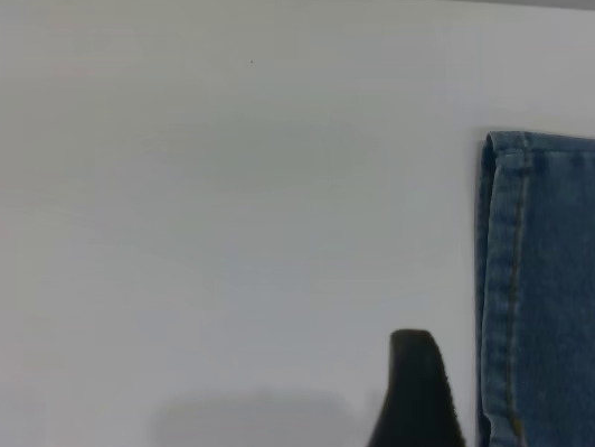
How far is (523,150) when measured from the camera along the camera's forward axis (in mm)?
396

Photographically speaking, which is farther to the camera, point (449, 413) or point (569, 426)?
point (569, 426)

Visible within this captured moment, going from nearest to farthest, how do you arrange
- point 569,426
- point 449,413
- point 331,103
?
1. point 449,413
2. point 569,426
3. point 331,103

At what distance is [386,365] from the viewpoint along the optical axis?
0.367 meters

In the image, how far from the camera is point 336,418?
35.7cm

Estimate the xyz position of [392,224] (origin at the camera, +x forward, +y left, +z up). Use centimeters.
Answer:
(39.5, -5.5, -0.1)

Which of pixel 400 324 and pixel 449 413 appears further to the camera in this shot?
pixel 400 324

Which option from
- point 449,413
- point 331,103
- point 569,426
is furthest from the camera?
point 331,103

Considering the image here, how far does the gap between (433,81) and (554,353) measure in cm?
17.9

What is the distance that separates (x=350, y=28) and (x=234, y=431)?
255mm

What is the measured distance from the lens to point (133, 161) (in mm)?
399

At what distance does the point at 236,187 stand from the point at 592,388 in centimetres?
22.0

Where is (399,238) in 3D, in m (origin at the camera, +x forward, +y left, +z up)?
(0.392, -0.059, -0.008)

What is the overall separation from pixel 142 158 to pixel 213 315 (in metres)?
0.102

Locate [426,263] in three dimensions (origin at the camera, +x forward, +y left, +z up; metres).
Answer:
(0.388, -0.074, -0.023)

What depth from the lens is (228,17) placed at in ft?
1.429

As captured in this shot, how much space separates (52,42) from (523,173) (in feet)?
0.955

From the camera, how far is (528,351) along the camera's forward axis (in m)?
0.363

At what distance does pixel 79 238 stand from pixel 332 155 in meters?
0.151

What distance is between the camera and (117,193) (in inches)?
15.43

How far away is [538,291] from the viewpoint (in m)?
0.374

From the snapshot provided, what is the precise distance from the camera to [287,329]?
37.1 cm
